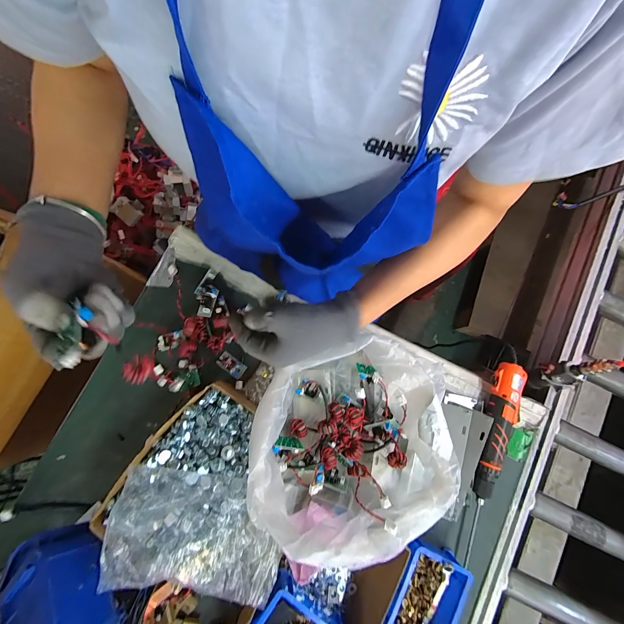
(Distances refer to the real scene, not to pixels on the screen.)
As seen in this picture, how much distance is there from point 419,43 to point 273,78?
0.07 metres

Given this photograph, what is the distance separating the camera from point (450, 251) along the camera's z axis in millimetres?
314

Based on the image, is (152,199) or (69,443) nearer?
(69,443)

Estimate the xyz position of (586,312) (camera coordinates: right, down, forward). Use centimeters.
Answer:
(56.3, 0.0, 60.9)

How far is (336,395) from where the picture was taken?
0.49 m

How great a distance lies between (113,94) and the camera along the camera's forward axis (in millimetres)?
304

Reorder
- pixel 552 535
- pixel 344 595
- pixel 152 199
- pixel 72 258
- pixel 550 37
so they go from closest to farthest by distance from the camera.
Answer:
1. pixel 550 37
2. pixel 72 258
3. pixel 344 595
4. pixel 552 535
5. pixel 152 199

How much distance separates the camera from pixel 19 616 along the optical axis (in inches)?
14.40

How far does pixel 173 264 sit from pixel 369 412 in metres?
0.43

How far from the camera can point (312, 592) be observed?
482 mm

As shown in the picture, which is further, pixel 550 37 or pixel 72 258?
pixel 72 258

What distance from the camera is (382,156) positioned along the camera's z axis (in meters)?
0.20

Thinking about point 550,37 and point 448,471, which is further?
point 448,471

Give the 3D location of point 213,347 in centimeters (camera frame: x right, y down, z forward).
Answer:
(-16.9, 6.0, 51.0)

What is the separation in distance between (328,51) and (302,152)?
63 mm

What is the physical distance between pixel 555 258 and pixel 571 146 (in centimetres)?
130.5

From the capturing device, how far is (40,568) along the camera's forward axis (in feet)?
1.25

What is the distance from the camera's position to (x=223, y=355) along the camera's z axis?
52.9 centimetres

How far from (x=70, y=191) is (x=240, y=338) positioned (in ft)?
0.71

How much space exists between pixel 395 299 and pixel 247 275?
1.061 feet

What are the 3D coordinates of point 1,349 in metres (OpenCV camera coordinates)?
(-0.533, 0.064, 0.510)

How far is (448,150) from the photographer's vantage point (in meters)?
0.20

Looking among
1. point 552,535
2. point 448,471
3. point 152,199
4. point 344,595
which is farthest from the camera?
point 152,199
